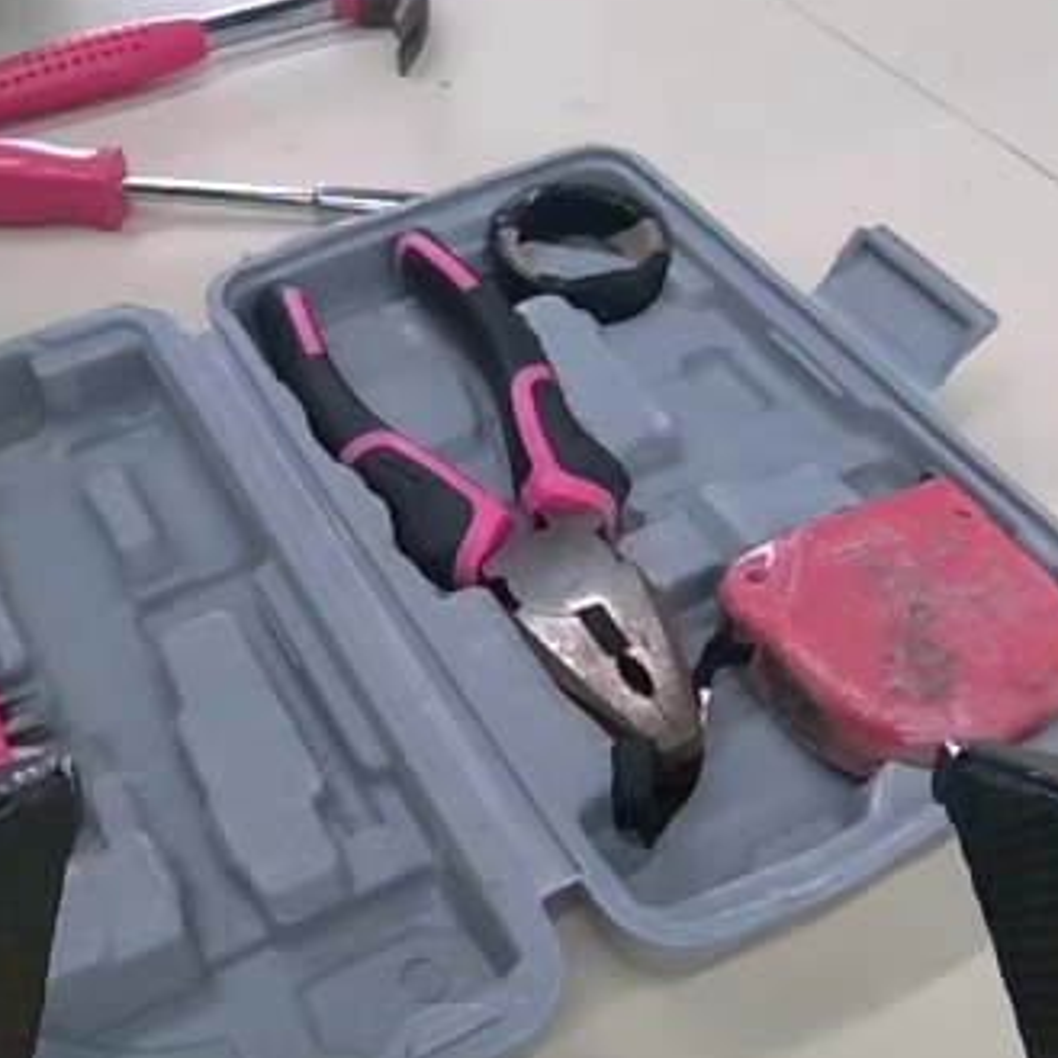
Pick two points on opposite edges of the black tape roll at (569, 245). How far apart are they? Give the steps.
Real size ≈ 4.4 cm
Opposite edges: (494, 226), (665, 270)
Size in pixels = √((665 − 494)² + (270 − 226)²) = 177 px
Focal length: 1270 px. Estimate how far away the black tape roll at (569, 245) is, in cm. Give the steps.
Depth = focal length × real size / size in pixels = 1270 × 4.4 / 177 = 31.6 cm
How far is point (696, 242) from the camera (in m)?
0.31
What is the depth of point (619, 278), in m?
0.30
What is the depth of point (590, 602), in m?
0.25
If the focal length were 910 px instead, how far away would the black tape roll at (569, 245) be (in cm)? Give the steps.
Depth = focal length × real size / size in pixels = 910 × 4.4 / 177 = 22.6 cm
